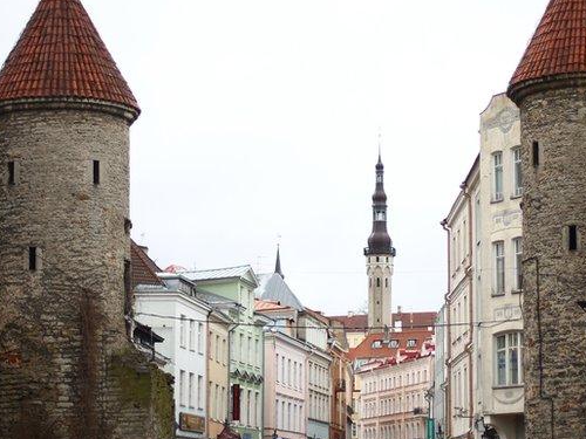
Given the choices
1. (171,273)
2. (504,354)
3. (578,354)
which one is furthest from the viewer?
(171,273)

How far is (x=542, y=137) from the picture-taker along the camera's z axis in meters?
36.1

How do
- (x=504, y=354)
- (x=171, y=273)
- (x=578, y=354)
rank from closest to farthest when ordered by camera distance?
(x=578, y=354), (x=504, y=354), (x=171, y=273)

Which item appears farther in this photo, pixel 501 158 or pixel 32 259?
pixel 501 158

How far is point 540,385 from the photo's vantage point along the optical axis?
116 ft

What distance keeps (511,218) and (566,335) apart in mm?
14871

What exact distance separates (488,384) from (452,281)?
16688 mm

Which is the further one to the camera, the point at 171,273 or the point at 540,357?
the point at 171,273

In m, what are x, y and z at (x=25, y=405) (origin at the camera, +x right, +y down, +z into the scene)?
(-6.30, 4.39, 37.29)

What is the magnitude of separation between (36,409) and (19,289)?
9.51 ft

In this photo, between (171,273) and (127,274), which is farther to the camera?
(171,273)

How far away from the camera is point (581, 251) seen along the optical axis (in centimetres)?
3520

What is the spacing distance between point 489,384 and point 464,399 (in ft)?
41.9

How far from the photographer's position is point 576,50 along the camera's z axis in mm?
35983

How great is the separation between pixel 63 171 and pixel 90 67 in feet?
9.00

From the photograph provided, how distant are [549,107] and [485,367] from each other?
16.4 m

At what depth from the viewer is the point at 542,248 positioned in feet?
117

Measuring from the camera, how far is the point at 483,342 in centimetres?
5080

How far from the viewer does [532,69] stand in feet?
119

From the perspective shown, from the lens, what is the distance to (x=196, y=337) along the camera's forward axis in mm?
73461

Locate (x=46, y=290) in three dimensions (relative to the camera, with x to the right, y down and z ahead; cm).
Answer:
(-587, 170, 3772)

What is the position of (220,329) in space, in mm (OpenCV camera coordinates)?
(-3608, 5519, 79126)

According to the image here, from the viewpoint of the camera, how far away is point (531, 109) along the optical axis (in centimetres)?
3649
